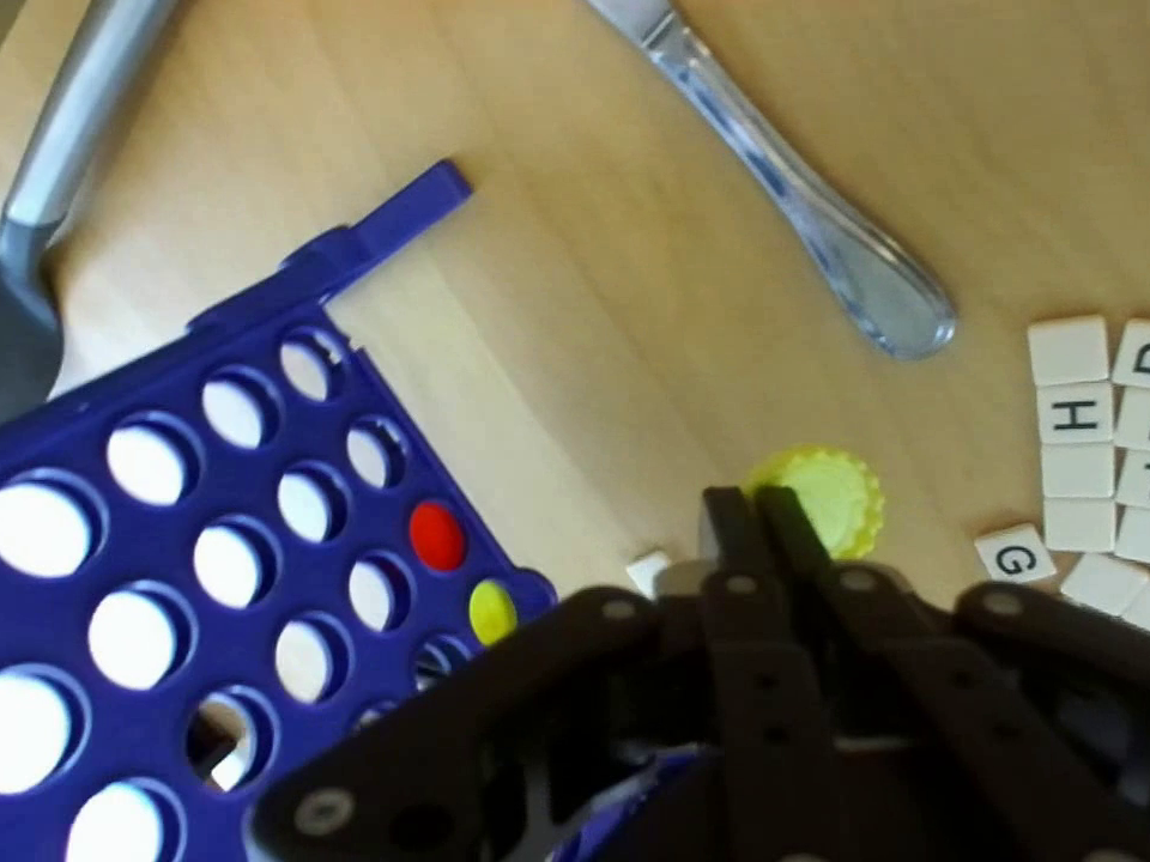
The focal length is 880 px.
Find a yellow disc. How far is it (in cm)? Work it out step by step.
Pixel: (833, 483)
Opposite edges: (775, 455), (878, 532)
Size in pixels = √((878 − 775)² + (532 − 455)²) = 129 px
Physical size ≈ 2.4 cm
Distance = focal length × physical size ÷ size in pixels = 880 × 2.4 ÷ 129 = 16.4 cm
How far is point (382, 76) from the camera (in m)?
0.298
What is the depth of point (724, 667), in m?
0.100
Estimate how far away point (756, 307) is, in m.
0.280
